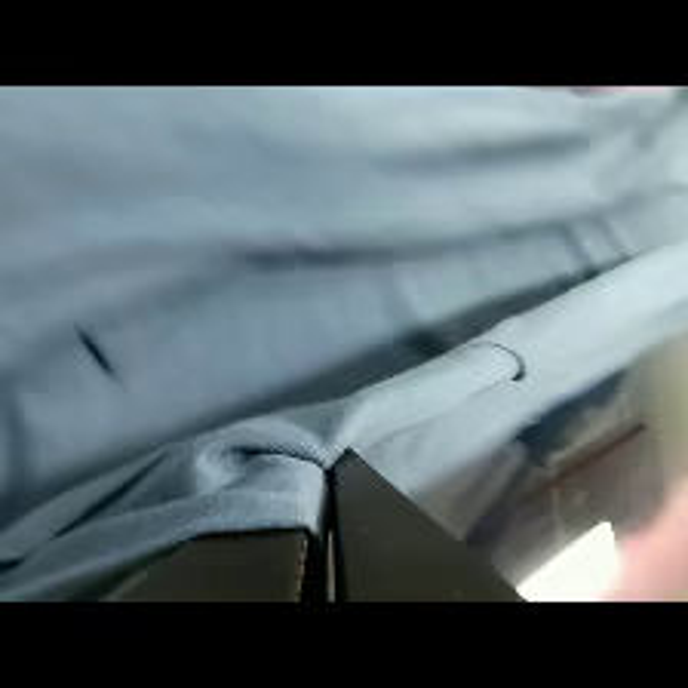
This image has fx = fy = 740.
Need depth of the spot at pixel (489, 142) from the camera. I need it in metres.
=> 0.410 m
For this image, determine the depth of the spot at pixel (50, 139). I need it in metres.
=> 0.260 m
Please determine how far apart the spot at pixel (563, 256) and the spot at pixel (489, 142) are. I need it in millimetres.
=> 90 mm
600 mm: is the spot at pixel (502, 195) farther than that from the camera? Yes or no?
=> No
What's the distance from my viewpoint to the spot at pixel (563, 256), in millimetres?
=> 452 mm
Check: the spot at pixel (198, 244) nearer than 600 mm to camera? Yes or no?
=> Yes
